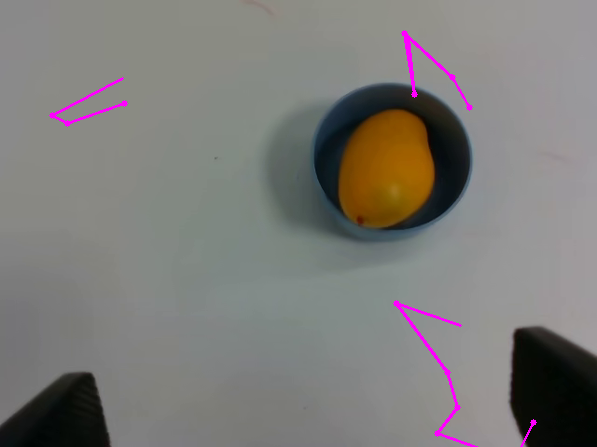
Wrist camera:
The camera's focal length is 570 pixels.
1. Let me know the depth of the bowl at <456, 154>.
Around 419 mm
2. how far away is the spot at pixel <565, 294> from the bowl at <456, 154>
Around 133 mm
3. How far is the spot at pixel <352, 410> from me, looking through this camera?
Around 401 mm
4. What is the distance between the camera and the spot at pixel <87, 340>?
Around 415 mm
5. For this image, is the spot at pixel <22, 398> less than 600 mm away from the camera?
Yep
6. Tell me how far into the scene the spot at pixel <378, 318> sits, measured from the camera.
Around 420 mm
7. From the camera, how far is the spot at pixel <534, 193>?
Around 447 mm
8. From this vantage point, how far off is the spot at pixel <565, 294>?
Around 425 mm
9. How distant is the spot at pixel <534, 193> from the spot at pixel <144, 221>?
Around 305 mm
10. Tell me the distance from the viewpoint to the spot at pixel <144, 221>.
Around 441 mm
